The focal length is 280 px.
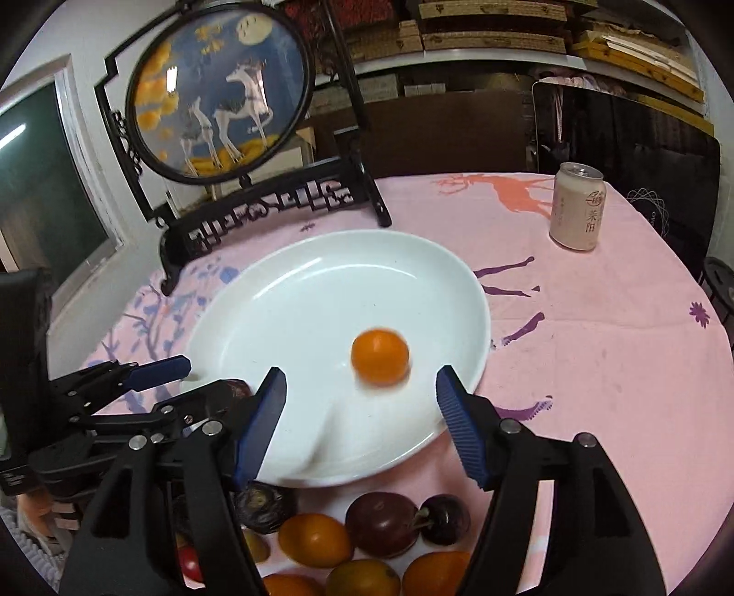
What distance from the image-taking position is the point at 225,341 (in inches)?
9.83

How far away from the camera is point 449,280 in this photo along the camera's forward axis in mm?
230

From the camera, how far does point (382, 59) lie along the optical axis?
751 millimetres

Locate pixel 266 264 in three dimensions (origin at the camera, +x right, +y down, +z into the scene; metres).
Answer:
(-0.107, -0.039, 0.300)

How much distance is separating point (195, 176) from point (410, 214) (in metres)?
0.34

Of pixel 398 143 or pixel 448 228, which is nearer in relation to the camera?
pixel 448 228

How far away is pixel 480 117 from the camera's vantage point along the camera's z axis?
2.550 ft

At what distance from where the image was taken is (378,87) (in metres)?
0.86

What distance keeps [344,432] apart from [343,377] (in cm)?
4.5

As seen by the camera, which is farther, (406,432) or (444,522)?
(406,432)

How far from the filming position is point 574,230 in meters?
0.24

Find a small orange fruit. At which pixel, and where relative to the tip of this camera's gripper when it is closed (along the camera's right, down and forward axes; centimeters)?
[380, 355], offset (0.9, -0.2, 4.4)

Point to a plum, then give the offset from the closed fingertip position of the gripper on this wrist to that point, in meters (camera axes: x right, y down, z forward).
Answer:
(381, 523), offset (0.007, 0.068, -0.028)

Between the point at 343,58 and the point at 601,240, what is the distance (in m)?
0.41

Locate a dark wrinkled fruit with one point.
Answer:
(239, 390)

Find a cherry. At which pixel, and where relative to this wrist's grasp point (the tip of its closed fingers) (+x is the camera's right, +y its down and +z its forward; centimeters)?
[445, 518], offset (3.9, 7.0, -2.7)

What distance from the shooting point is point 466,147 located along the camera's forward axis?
871mm

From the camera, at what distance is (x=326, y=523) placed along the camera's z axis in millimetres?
109

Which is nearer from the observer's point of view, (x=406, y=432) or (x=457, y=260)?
(x=406, y=432)

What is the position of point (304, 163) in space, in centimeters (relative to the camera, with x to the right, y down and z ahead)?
(-24.6, -56.9, 106.4)

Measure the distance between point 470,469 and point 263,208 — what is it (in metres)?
0.45

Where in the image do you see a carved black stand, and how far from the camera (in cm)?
[275,202], 41.7 cm

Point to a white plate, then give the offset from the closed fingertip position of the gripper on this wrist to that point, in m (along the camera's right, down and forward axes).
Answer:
(298,312), offset (-0.064, -0.024, 0.140)
